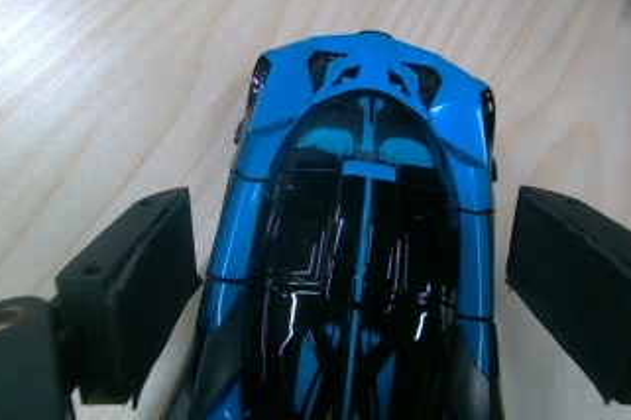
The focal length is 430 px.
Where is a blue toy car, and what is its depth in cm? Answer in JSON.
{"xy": [346, 334], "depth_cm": 7.2}
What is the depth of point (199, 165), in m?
0.129
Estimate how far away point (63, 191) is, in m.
0.124
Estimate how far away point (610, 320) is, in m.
0.064
